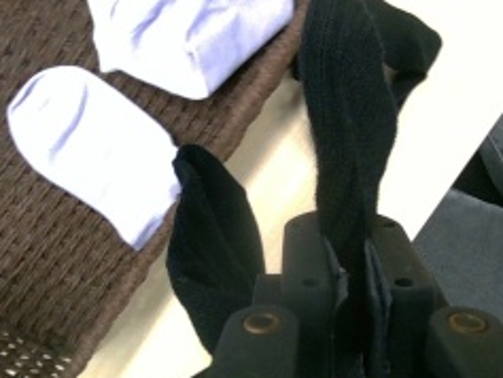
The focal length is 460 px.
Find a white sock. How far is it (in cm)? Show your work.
Pixel: (90, 141)
Edge pixels: (65, 188), (132, 103)
Size in pixels = sqrt((132 - 65)^2 + (188 - 103)^2) = 108 px
Real size ≈ 8.2 cm
Depth = focal length * real size / size in pixels = 460 * 8.2 / 108 = 34.9 cm
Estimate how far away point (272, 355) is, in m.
0.063
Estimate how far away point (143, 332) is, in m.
0.385
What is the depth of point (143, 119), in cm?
34.1
